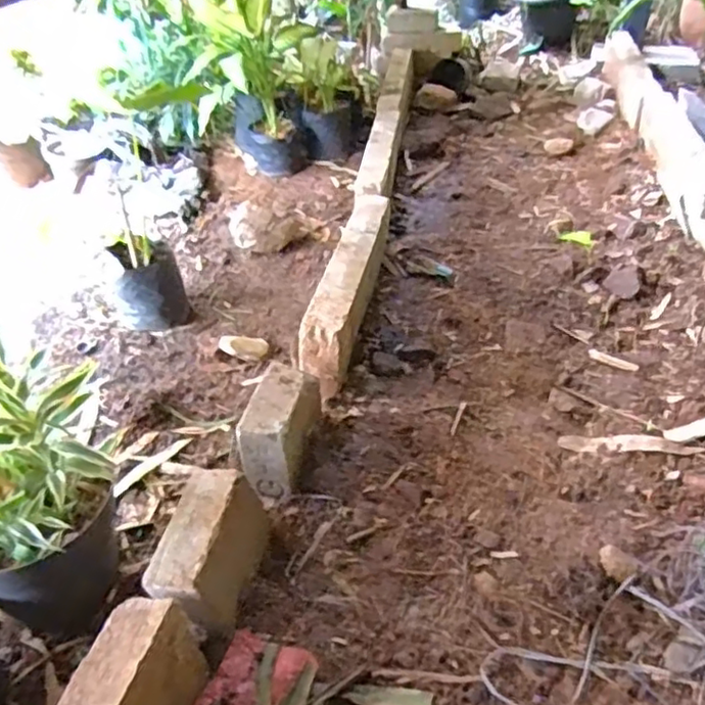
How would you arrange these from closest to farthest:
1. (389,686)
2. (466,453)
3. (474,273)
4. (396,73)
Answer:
1. (389,686)
2. (466,453)
3. (474,273)
4. (396,73)

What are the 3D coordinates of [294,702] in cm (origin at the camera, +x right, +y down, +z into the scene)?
(-6.5, 39.2, 72.7)

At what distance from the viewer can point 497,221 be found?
1.638m

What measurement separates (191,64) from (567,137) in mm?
1122

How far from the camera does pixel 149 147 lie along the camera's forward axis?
189.7 centimetres

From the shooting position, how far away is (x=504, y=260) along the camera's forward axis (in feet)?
4.902

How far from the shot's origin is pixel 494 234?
1589mm

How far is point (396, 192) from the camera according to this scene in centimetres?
183.5

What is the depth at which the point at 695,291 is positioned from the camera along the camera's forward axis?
131.9 cm

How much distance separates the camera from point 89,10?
2034 millimetres

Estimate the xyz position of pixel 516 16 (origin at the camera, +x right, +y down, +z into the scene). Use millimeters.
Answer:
(653, -1337, 2584)

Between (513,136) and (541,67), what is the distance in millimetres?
546

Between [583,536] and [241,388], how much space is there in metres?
0.660

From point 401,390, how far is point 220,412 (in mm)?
335

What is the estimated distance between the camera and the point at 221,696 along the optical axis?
73.9 cm

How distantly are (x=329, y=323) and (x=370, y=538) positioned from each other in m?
0.370

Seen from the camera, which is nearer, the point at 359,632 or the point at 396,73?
the point at 359,632

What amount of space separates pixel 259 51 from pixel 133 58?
0.447m

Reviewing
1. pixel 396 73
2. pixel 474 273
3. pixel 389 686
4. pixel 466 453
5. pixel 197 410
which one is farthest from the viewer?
pixel 396 73

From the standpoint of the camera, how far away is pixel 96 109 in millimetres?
1941

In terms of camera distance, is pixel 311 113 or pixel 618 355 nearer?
pixel 618 355

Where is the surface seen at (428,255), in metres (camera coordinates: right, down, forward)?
(0.178, -0.226, 1.521)

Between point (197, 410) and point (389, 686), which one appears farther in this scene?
point (197, 410)
